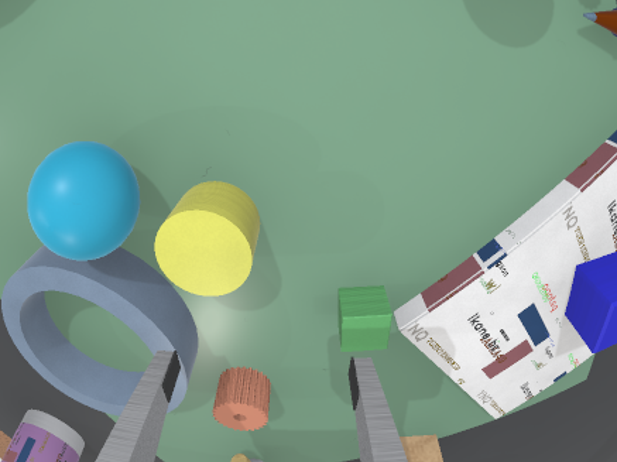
Centering the claw on the block at (607, 300) means moving it 13.4 centimetres to the right and 3.1 centimetres up.
The lateral offset of the book at (537, 259) from the gripper fingertips is 11.0 centimetres to the right.
Depth-wise, along the approach, the block at (363, 318) lies in front of the fingers by 1.0 centimetres.
In the gripper's own frame, the block at (363, 318)'s up/down displacement from the approach line is 1.3 centimetres up.
